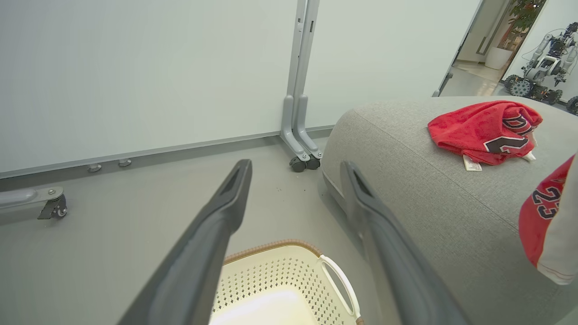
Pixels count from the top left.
<question>The spot at (306, 81) — depth in m? Number only.</question>
<answer>0.863</answer>
<question>Farther one, the spot at (398, 59) or the spot at (66, 85)?</question>
<answer>spot at (398, 59)</answer>
<question>What is the depth value of the spot at (361, 299) in m? Number only.</question>
<answer>0.506</answer>
<question>For this photo, is the spot at (276, 117) or the spot at (199, 40) closer to the camera?</question>
<answer>spot at (199, 40)</answer>
<question>What distance is the spot at (237, 132) from the camera at in m? Number only.</question>
<answer>0.849</answer>
<question>How distant is the spot at (237, 132) from the spot at (66, 85) in m? Number only.</question>
<answer>0.494</answer>
